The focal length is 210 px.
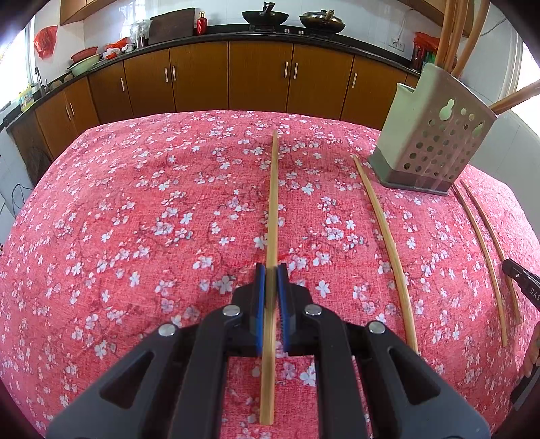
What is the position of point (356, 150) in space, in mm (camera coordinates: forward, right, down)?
(238, 112, -90)

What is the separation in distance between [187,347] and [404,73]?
1.651 meters

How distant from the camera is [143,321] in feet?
0.326

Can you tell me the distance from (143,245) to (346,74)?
141.3 centimetres

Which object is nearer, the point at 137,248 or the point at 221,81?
the point at 137,248

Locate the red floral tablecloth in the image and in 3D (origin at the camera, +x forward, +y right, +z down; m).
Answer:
[135, 219], at (0.146, -0.110, -0.001)

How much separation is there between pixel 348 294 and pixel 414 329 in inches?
2.40

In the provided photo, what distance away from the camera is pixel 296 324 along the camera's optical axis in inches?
2.93

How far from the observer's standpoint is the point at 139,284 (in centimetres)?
11.4

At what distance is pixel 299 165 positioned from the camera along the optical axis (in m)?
0.206

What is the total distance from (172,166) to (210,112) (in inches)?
5.54

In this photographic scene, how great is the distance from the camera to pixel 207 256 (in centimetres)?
13.3

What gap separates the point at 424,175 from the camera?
187 mm

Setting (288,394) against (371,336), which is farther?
(288,394)

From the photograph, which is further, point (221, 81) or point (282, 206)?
point (221, 81)

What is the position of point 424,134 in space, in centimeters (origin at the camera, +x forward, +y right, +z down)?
(14.6, 15.1, -8.3)

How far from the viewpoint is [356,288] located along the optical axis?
0.127 metres

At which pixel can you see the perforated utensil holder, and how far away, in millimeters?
(434,141), 150 millimeters

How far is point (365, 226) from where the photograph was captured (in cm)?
16.1
